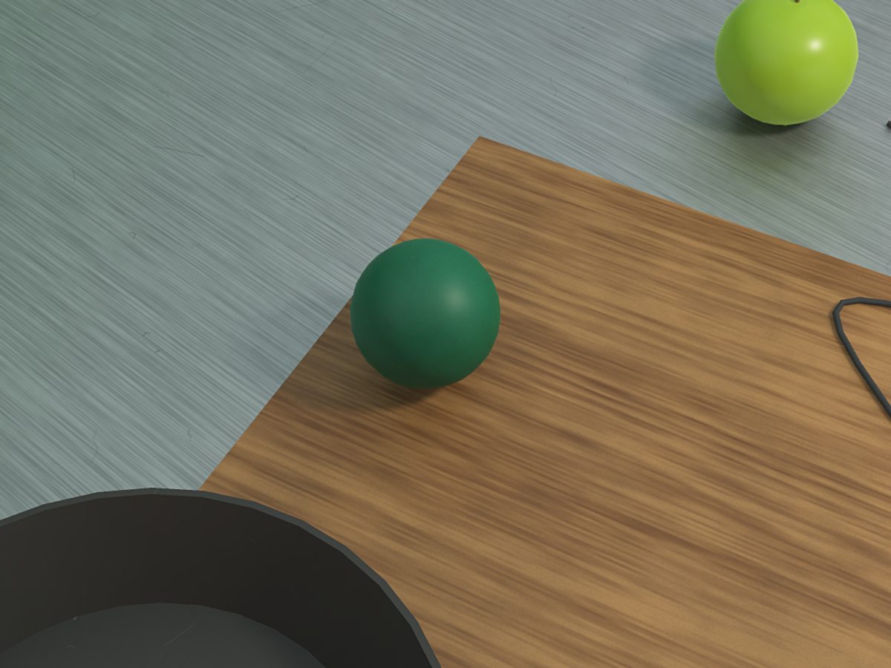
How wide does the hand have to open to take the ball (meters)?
0.065 metres
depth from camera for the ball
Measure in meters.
0.576 metres
